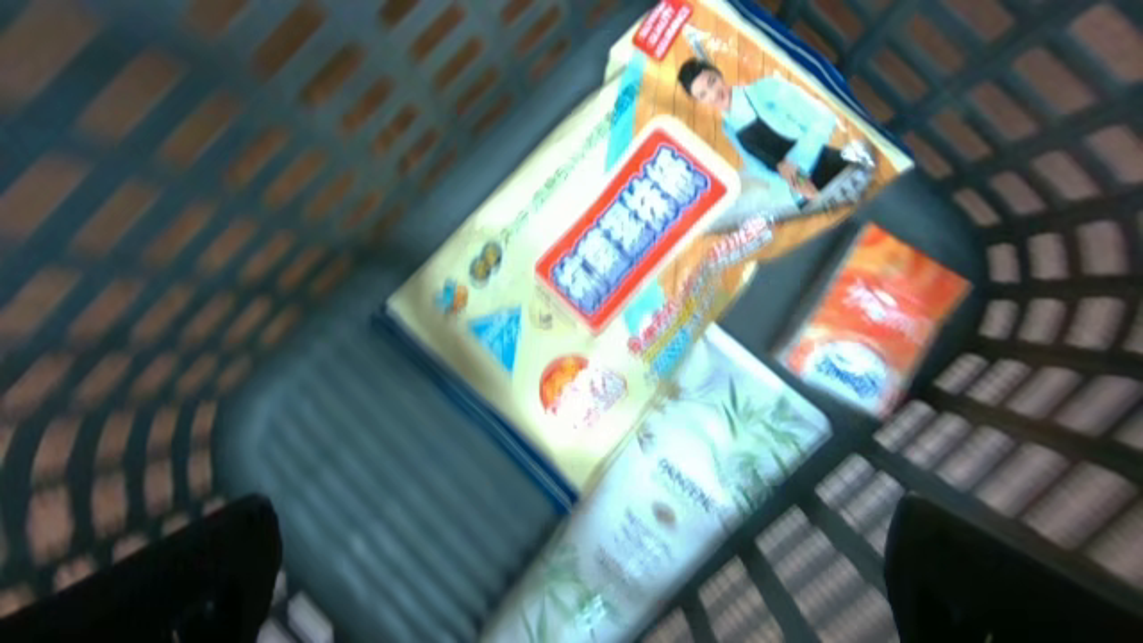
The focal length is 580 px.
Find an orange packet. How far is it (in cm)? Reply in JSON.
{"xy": [895, 293], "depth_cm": 25.6}
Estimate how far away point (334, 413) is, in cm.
30.6
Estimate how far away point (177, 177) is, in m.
0.171
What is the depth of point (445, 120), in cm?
25.0
